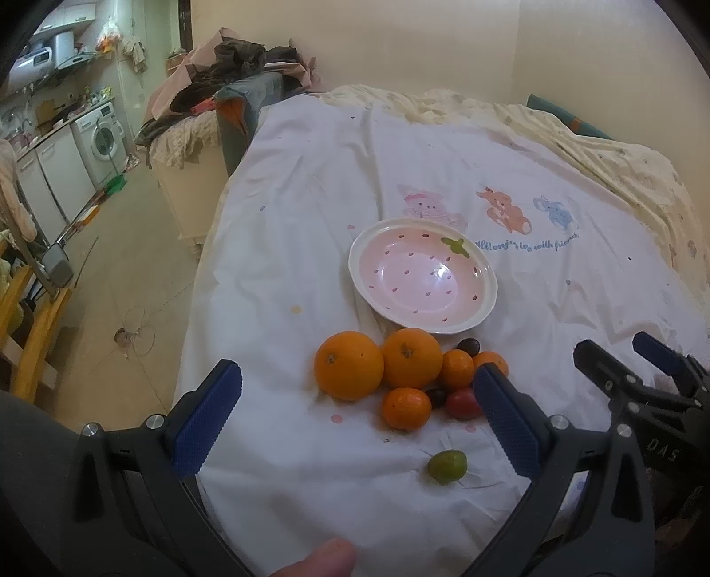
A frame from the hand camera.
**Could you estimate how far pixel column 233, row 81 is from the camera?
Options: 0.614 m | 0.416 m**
0.614 m

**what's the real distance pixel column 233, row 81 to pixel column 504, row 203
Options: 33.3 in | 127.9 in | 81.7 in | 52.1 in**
33.3 in

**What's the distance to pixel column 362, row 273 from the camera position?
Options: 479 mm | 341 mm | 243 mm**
341 mm

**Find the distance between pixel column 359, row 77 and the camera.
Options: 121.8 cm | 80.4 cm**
121.8 cm

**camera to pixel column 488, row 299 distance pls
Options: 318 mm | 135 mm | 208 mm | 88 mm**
318 mm

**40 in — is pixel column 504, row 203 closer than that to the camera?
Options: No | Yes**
Yes

